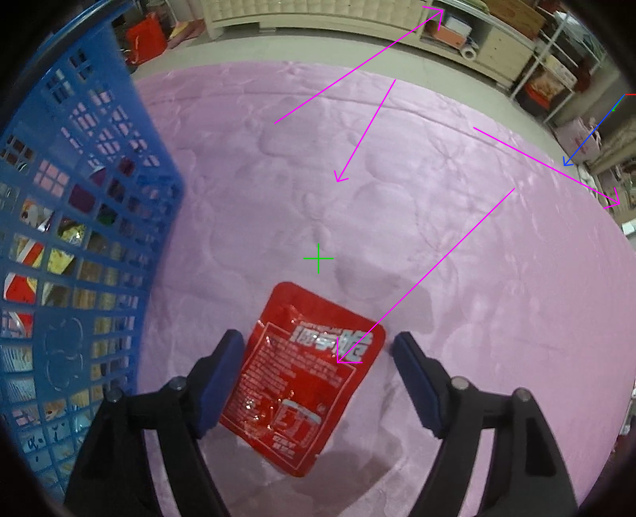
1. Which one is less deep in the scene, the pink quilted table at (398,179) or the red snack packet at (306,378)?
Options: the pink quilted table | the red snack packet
the red snack packet
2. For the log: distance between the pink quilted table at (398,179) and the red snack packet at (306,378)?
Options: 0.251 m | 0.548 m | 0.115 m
0.115 m
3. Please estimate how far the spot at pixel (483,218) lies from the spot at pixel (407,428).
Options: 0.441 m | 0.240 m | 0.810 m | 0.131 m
0.131 m
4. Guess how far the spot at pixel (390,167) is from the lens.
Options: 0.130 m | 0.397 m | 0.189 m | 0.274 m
0.130 m
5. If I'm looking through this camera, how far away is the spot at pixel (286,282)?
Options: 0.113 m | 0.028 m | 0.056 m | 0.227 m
0.113 m
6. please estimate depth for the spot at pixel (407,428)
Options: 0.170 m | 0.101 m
0.101 m
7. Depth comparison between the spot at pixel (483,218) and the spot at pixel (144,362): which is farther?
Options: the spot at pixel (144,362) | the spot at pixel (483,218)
the spot at pixel (483,218)
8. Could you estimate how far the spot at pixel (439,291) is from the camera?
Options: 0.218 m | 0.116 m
0.116 m
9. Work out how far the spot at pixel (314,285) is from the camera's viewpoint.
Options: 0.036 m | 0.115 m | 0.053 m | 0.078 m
0.115 m
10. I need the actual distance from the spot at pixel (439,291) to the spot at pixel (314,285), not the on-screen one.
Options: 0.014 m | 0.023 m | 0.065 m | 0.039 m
0.065 m
